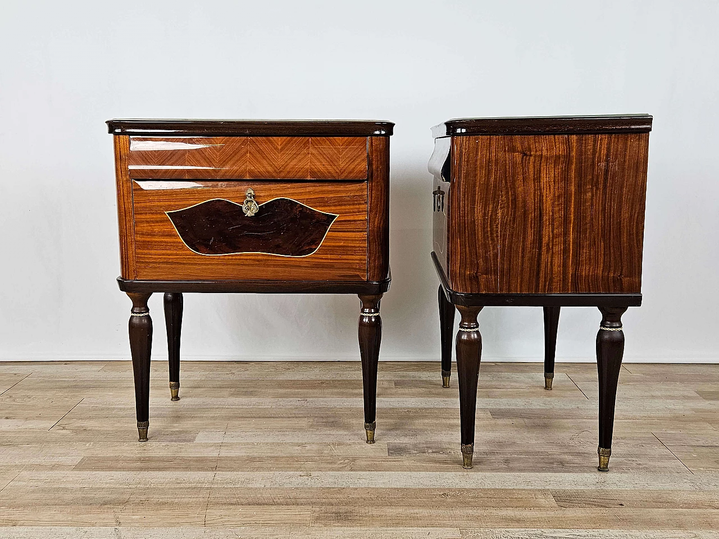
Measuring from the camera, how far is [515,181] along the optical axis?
1292 millimetres

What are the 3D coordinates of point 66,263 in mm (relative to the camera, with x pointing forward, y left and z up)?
(2232, 1046, 21)

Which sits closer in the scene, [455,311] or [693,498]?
[693,498]

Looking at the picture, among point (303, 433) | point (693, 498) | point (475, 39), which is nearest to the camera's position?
point (693, 498)

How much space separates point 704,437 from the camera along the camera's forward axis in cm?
158

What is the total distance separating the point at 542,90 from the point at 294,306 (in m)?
1.13

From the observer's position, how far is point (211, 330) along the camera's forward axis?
2254mm

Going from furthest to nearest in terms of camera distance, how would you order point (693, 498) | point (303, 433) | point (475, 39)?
point (475, 39)
point (303, 433)
point (693, 498)

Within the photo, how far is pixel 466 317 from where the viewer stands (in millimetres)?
1365

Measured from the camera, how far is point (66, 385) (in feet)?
6.50

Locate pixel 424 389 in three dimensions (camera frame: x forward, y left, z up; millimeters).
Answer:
(1935, -200, -372)

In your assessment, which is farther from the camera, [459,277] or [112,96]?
[112,96]

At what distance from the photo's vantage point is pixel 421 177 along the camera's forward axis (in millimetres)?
2170

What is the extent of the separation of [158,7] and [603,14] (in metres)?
1.49

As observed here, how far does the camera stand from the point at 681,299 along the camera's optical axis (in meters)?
2.22

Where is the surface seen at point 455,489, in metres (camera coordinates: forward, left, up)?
(1.31, -0.20, -0.46)

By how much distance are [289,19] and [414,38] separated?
424mm

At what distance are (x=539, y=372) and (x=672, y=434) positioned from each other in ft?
1.81

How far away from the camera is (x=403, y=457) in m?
1.46

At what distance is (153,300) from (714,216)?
2.00 meters

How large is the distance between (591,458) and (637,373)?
763 millimetres

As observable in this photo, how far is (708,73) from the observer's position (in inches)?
82.8

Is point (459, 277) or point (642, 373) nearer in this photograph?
point (459, 277)
